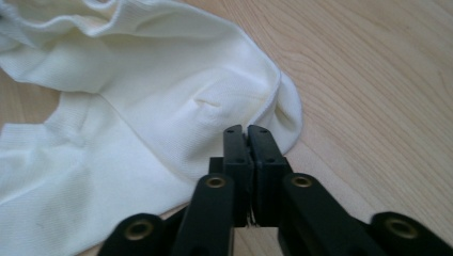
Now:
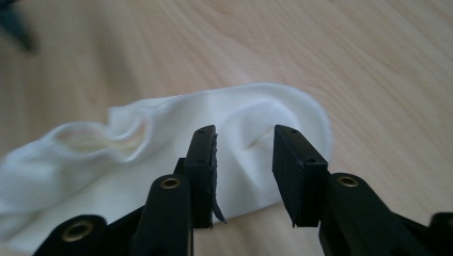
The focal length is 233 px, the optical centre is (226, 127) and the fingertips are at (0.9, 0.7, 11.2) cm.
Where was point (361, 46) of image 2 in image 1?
[346, 4]
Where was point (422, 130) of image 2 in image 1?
[420, 90]
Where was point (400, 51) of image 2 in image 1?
[390, 7]
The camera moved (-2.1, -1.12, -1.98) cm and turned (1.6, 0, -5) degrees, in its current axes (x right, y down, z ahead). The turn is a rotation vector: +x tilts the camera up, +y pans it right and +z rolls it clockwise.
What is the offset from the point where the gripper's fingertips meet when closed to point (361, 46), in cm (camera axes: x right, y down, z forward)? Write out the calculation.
Same point in image 1: (346, 4)
Lens distortion: small
Corrected for the turn = (346, 4) rotated by (-1.6, 0, 5) degrees = (354, 23)
Disparity in y = 23 - 46 = -23 px
Pixels from centre = 23 - 127 = -104 px
Depth = (focal length * move down - pixels from centre * move ahead) / disparity = (233 * (-1.12) - (-104) * (-1.98)) / (-23) = (-260.96 - 205.92) / (-23) = -466.88 / (-23) = 20.3 cm
Right of the camera ~ 11.9 cm
Down from the camera ~ -7.2 cm
From the fingertips = (right, down, depth) - fingertips = (11.9, -7.2, 20.3) - (0.9, 0.7, 11.2) = (11.0, -7.9, 9.1) cm
Is that point where the fingertips would close? no
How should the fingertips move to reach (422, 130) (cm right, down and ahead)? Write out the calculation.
Same point in image 1: (420, 90)
Lens distortion: small
Corrected for the turn = (420, 90) rotated by (-1.6, 0, 5) degrees = (422, 114)
Disparity in y = 114 - 130 = -16 px
Pixels from centre = 114 - 127 = -13 px
Depth = (focal length * move down - pixels from centre * move ahead) / disparity = (233 * (-1.12) - (-13) * (-1.98)) / (-16) = (-260.96 - 25.74) / (-16) = -286.7 / (-16) = 17.9 cm
Right of the camera ~ 15.3 cm
Down from the camera ~ 0.2 cm
From the fingertips = (right, down, depth) - fingertips = (15.3, 0.2, 17.9) - (0.9, 0.7, 11.2) = (14.4, -0.5, 6.7) cm
Is that point where the fingertips would close? no
